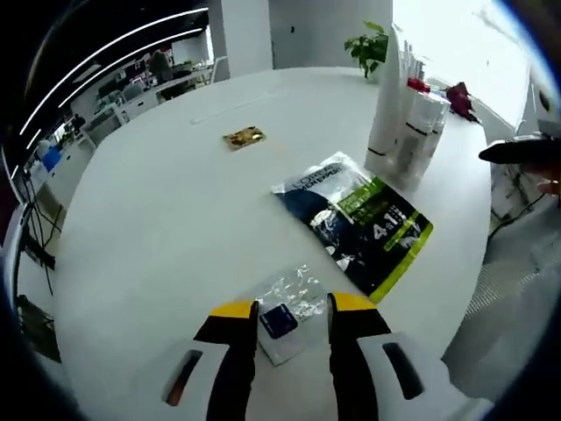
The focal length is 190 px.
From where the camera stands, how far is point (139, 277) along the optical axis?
0.462 feet

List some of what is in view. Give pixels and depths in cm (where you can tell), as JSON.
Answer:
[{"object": "dark flat pouch", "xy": [355, 221], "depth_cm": 17.0}, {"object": "small gold packet", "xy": [243, 138], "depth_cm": 29.2}, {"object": "small clear sachet", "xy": [287, 318]}, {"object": "white table", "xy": [158, 210], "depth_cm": 19.9}, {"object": "upright skincare bottles", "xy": [408, 123], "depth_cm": 14.7}]

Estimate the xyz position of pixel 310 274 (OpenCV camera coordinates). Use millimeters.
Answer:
(21, 52, 144)

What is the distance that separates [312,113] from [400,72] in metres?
0.252

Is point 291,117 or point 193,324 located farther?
point 291,117

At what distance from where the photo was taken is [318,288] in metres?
0.136

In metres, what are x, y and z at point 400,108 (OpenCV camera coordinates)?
(0.118, -0.105, 0.142)

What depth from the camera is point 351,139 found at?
27.4 centimetres

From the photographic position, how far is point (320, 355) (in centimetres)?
10.2

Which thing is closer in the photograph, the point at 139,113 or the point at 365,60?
the point at 365,60

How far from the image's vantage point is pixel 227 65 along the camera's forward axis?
6.246ft

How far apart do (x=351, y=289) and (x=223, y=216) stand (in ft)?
0.463

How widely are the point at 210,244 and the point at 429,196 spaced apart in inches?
10.58

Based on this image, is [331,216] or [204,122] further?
[204,122]

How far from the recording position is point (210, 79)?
4.160 feet

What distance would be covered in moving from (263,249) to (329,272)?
0.197ft

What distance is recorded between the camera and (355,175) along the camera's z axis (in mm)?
211

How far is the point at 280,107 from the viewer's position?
38.2 centimetres
